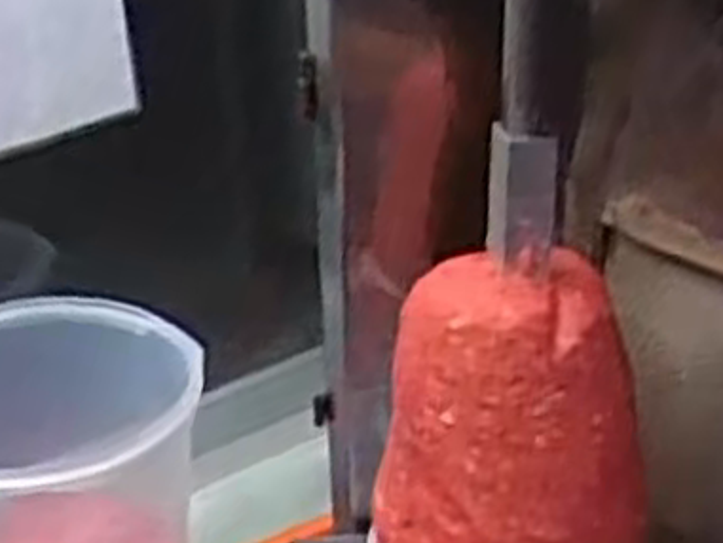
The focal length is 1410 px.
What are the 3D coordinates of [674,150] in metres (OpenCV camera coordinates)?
(0.148, -0.057, 0.687)

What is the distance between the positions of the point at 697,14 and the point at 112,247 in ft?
2.633

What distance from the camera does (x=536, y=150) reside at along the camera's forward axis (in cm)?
60.0

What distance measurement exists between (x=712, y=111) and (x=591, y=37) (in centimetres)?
7.6

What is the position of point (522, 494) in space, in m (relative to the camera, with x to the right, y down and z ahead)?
(0.071, 0.098, 0.627)

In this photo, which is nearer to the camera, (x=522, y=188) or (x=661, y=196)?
(x=522, y=188)

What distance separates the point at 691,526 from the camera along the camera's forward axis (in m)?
0.766

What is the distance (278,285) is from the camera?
1492mm

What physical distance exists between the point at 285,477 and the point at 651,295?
443 mm

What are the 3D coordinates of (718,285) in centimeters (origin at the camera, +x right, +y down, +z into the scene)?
(17.0, 0.7, 69.1)

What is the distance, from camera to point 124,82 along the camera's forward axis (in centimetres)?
91.6

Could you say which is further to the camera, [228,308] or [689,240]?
[228,308]

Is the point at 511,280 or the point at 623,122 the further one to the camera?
the point at 623,122

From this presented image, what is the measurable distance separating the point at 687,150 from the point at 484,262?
12.3 cm

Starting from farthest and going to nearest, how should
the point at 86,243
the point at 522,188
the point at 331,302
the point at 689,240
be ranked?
the point at 86,243 → the point at 331,302 → the point at 689,240 → the point at 522,188

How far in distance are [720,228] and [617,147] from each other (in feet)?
0.235

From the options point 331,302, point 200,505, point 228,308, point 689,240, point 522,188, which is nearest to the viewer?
point 522,188

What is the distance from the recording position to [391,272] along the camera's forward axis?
0.960 metres

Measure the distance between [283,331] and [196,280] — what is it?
0.532ft

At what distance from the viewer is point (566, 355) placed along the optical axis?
2.017 feet

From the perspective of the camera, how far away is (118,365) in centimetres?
97.4

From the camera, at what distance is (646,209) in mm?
711

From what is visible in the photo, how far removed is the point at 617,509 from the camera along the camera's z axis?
0.637m
